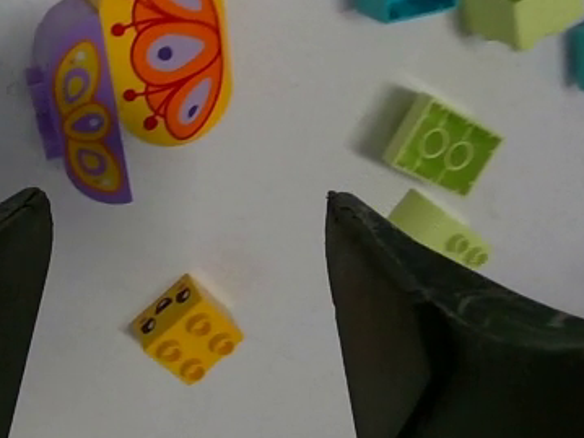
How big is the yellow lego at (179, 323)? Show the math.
Physical size: about 3.6 cm
Edges: (158, 300), (214, 363)
Size in pixels = sqrt((214 - 158)^2 + (363 - 300)^2) = 84 px
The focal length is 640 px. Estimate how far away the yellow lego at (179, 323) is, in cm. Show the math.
Depth = focal length * physical size / size in pixels = 640 * 3.6 / 84 = 27.4 cm
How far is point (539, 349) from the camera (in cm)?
5.4
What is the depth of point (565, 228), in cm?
34.5
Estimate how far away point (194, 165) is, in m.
0.25
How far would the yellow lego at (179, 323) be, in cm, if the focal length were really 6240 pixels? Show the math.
Depth = focal length * physical size / size in pixels = 6240 * 3.6 / 84 = 267.4 cm
